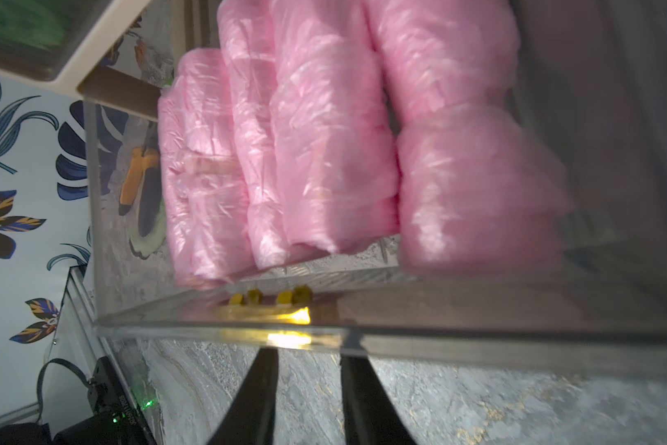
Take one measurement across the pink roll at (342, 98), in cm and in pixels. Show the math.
Physical size ≈ 3.8 cm
Edge pixels: (271, 105), (382, 95)
Size in the image = sqrt((382 - 271)^2 + (105 - 95)^2) = 111 px
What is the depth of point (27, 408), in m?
0.540
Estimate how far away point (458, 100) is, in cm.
7.2
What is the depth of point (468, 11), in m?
0.072
